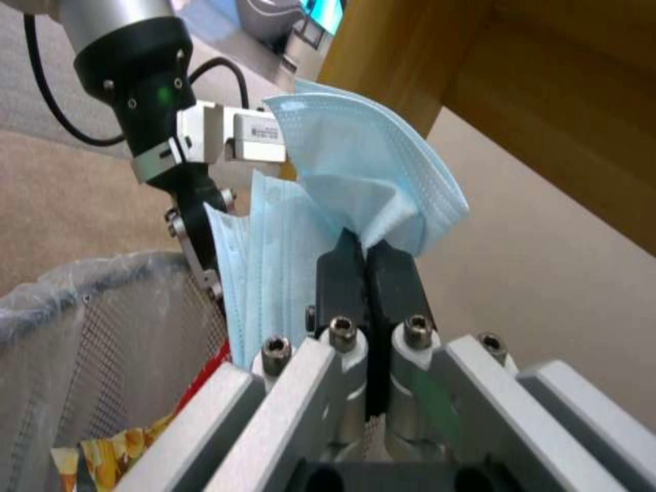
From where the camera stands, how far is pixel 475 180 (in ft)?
3.409

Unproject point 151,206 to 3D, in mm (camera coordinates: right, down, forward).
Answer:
(-495, -81, 928)

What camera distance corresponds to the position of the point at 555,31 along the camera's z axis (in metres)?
0.663

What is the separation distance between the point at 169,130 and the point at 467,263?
99.4cm

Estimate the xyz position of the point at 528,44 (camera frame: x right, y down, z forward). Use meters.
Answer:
(0.431, -0.325, 0.709)

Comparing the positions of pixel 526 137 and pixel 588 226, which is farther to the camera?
pixel 588 226

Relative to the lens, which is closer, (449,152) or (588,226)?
(588,226)

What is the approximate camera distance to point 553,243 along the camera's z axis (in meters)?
0.918

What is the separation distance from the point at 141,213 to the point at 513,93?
3.086 feet

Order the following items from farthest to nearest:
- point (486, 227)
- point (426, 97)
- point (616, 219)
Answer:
point (486, 227) > point (426, 97) > point (616, 219)

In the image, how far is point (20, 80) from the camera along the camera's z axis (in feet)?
3.244

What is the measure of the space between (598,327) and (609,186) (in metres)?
0.387

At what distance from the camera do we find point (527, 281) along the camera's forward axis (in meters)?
0.948

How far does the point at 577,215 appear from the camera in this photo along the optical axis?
88.8cm

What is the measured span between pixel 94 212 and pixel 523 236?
3.743 ft

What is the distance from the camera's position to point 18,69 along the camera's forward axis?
1006mm

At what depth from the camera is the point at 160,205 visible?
951 mm
